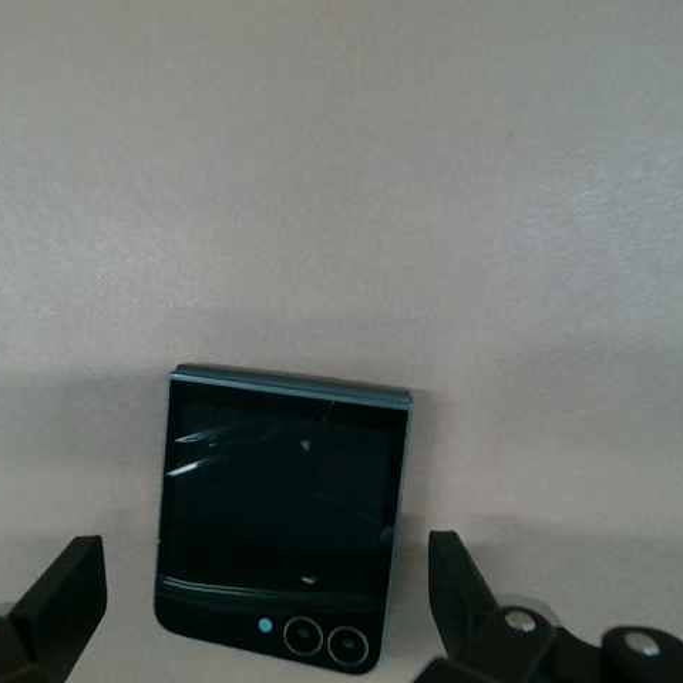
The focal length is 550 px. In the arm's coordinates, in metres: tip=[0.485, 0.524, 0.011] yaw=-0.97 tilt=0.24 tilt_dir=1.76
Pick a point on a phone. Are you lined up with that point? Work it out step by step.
Phone: pixel (279, 484)
Spot straight below the gripper: (267, 544)
Gap right in the image ≈ 0.006 m
Gap up in the image ≈ 0.021 m
Image right, in the arm's axes = (cos(yaw), sin(yaw)) = (cos(-0.97), sin(-0.97)) = (0.565, -0.825)
Image up, in the arm's axes = (-sin(yaw), cos(yaw)) = (0.825, 0.565)
Move = gap right × image right + gap up × image up = 0.006 × (0.565, -0.825) + 0.021 × (0.825, 0.565) = (0.021, 0.007) m
New position = tip + move = (0.485, 0.524) + (0.021, 0.007) = (0.506, 0.531) m
Distance to move = √(0.021² + 0.007²) = 0.022 m
Lined up (within 0.02 m)? 0.022 ≥ 0.02, so no
